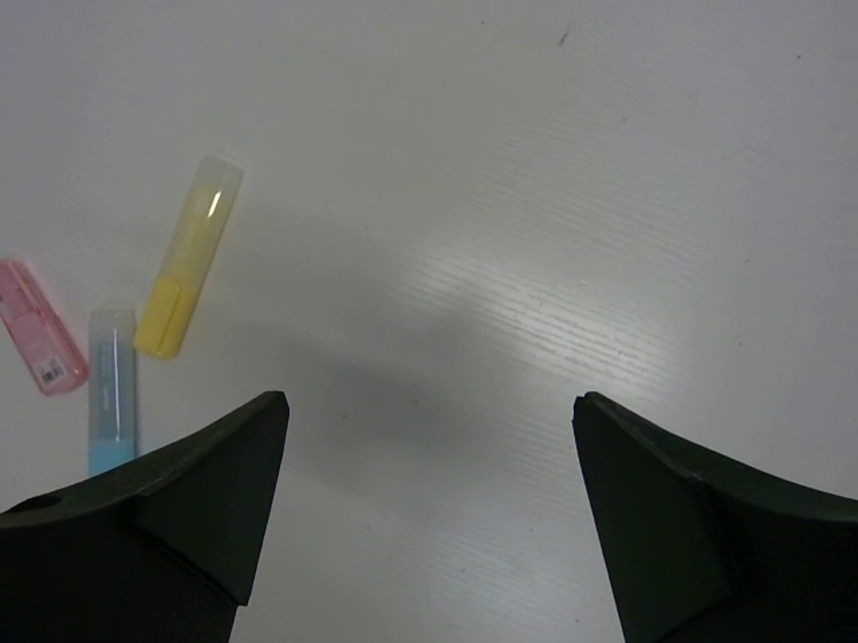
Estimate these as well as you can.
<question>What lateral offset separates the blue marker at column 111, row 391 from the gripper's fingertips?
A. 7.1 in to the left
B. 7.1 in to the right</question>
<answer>A. 7.1 in to the left</answer>
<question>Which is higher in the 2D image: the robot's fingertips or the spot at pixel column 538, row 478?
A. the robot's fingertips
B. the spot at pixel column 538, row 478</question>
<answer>A. the robot's fingertips</answer>
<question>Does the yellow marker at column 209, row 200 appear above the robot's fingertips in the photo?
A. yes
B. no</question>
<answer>A. yes</answer>
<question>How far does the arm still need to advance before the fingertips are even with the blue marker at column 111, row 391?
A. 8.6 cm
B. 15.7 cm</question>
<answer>A. 8.6 cm</answer>
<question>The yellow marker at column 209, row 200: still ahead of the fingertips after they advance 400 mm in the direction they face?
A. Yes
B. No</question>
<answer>B. No</answer>
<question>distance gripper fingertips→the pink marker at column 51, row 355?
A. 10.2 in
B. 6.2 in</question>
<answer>A. 10.2 in</answer>
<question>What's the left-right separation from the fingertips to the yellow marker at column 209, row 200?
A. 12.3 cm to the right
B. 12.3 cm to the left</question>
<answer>B. 12.3 cm to the left</answer>
